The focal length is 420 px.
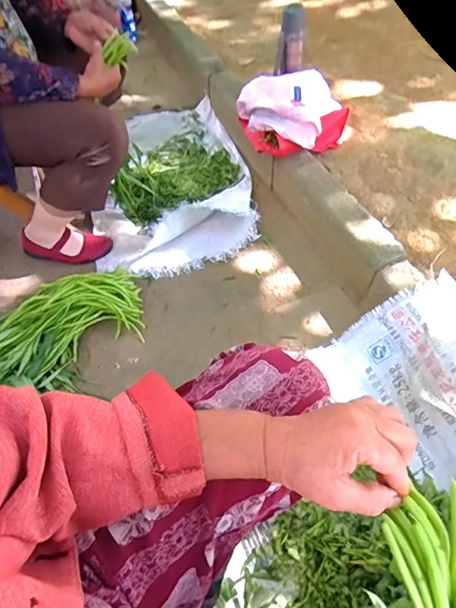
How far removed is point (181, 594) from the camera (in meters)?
0.373

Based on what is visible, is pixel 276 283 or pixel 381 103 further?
pixel 381 103

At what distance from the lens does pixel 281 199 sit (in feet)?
3.911

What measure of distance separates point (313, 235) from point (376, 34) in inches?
40.22

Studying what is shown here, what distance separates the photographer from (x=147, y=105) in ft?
4.635

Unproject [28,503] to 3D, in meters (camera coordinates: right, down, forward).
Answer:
(-0.131, 0.131, 0.279)

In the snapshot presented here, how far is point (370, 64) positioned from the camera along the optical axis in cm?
147.4

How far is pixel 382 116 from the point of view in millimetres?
1294

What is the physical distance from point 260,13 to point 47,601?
199.0cm

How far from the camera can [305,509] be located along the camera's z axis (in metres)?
0.754

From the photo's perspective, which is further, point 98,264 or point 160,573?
point 98,264

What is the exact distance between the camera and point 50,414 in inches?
12.74

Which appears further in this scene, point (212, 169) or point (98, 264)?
point (212, 169)

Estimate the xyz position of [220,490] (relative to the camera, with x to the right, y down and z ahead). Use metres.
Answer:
(-0.006, 0.160, 0.364)

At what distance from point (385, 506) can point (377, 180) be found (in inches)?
39.62

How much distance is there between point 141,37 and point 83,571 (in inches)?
72.98

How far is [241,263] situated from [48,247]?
0.463 m

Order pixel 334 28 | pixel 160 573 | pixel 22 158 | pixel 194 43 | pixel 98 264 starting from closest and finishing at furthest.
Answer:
1. pixel 160 573
2. pixel 22 158
3. pixel 98 264
4. pixel 194 43
5. pixel 334 28

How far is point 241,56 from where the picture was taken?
1.486 metres

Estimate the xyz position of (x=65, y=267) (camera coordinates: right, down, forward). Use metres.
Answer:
(-0.402, -0.090, 1.047)

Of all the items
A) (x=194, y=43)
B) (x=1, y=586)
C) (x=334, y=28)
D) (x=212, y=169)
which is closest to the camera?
(x=1, y=586)

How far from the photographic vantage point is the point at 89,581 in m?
0.337

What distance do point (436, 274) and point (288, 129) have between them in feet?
1.673
